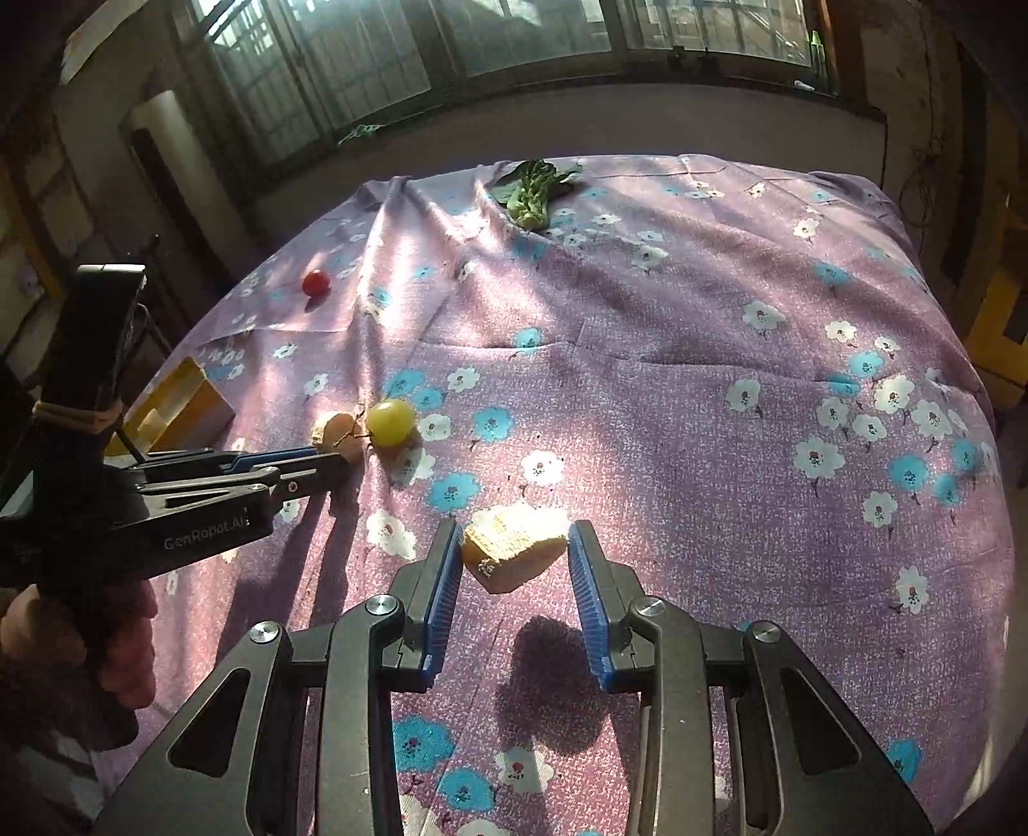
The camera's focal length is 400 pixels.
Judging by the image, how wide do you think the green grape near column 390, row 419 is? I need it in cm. About 2.7 cm
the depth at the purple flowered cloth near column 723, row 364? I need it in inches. About 7.1 in
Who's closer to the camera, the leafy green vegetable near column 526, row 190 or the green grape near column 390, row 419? The green grape
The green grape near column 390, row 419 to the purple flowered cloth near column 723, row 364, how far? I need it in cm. About 17.4 cm
